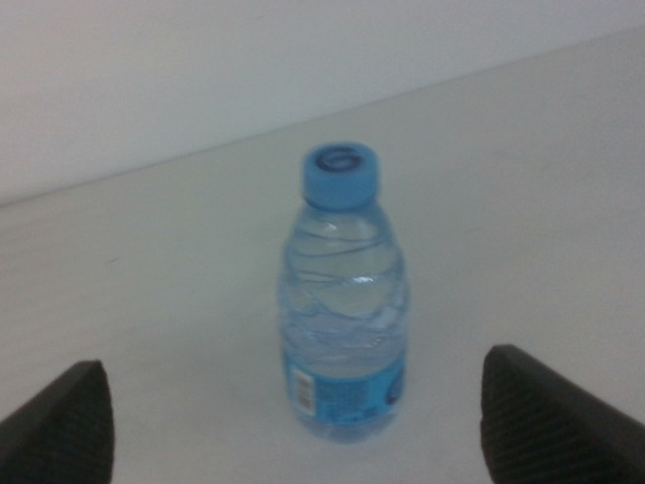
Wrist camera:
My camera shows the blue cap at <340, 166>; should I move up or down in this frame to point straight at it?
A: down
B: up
B
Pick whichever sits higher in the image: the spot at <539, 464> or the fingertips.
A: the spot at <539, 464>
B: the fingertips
B
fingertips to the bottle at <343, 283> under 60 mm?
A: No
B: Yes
A
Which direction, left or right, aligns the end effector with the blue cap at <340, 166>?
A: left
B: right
B
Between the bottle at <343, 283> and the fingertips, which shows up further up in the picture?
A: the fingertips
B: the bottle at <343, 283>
B
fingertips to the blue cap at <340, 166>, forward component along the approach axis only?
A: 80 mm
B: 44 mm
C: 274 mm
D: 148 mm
D
